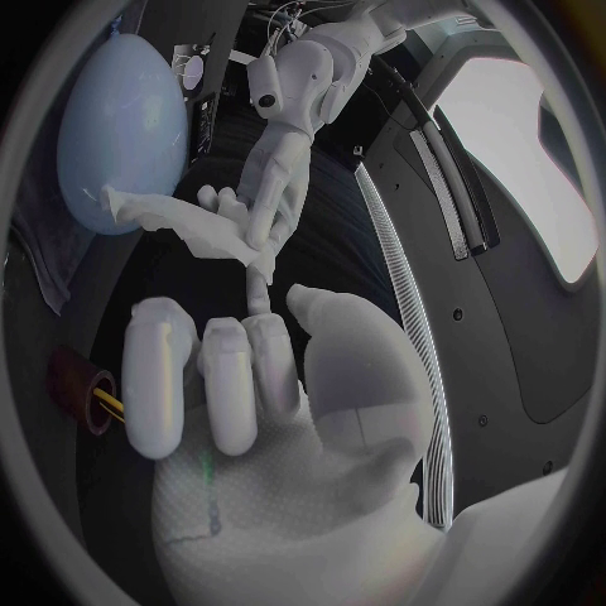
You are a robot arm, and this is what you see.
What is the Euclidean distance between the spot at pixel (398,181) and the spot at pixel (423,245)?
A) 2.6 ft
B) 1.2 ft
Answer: A
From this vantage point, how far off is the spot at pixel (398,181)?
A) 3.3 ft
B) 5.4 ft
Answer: B
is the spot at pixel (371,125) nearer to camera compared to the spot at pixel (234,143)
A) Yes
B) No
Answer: B
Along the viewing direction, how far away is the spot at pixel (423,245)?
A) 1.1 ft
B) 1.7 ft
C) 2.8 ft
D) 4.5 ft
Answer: D
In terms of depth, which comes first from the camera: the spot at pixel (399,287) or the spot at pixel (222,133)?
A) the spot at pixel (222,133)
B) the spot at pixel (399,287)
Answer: A
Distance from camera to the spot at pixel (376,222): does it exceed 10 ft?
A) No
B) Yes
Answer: A
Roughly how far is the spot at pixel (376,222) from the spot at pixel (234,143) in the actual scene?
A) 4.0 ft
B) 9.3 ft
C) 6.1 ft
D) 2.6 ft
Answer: C
